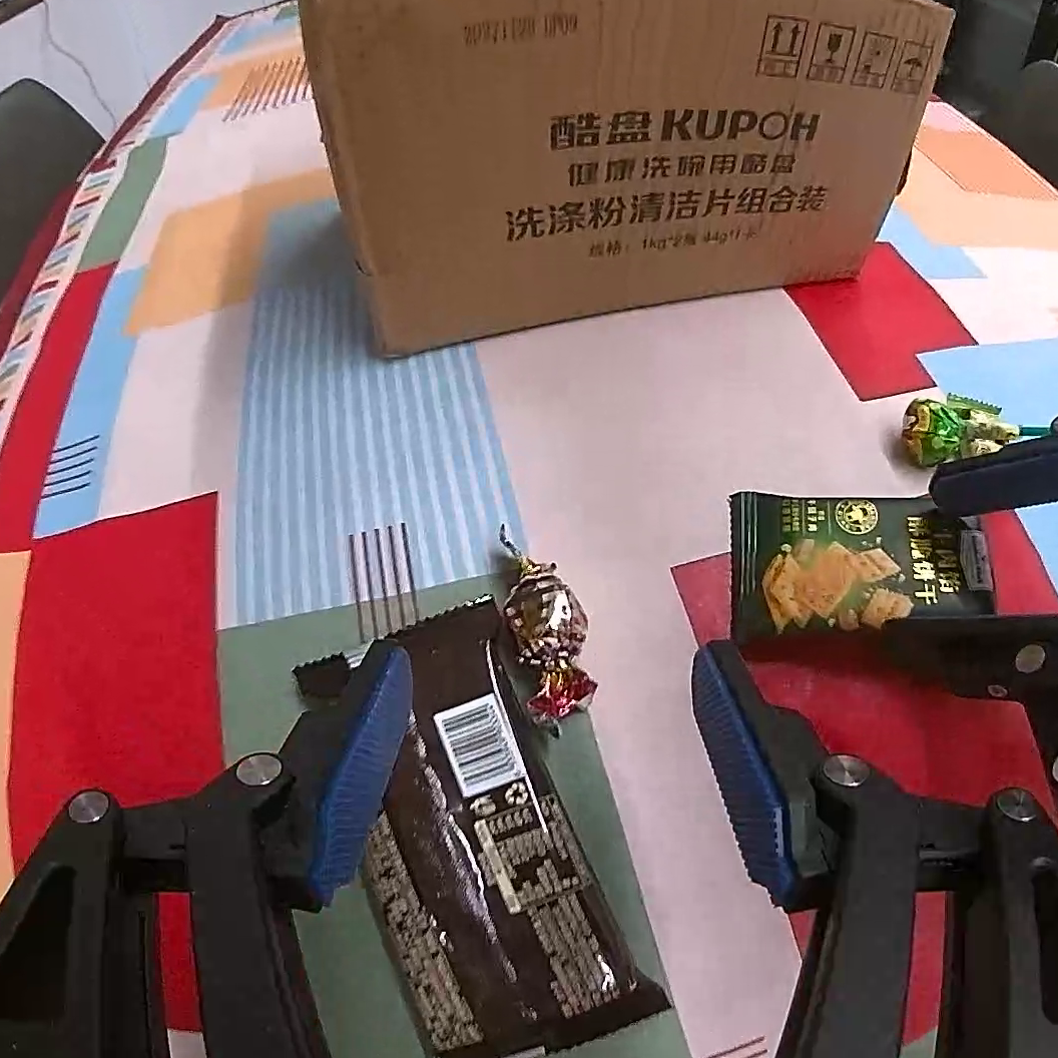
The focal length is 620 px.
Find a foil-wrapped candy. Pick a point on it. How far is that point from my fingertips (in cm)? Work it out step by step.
Where the fingertips would meet: at (549, 657), depth ~ 13.1 cm
Foil-wrapped candy: at (544, 617), depth ~ 16.5 cm
Forward = object depth - fingertip depth = 16.5 - 13.1 = 3.4 cm
Right of the fingertips ~ -0.1 cm
Down from the fingertips ~ -0.2 cm
Total distance = sqrt(forward**2 + right**2 + down**2) = sqrt(3.4**2 + (-0.1)**2 + (-0.2)**2) = 3.4 cm
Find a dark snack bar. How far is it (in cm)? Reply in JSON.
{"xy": [505, 943], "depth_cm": 12.0}
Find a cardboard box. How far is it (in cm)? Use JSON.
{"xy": [566, 115], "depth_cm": 16.3}
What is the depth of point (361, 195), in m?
0.168
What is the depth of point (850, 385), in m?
0.232
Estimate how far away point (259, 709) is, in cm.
16.5
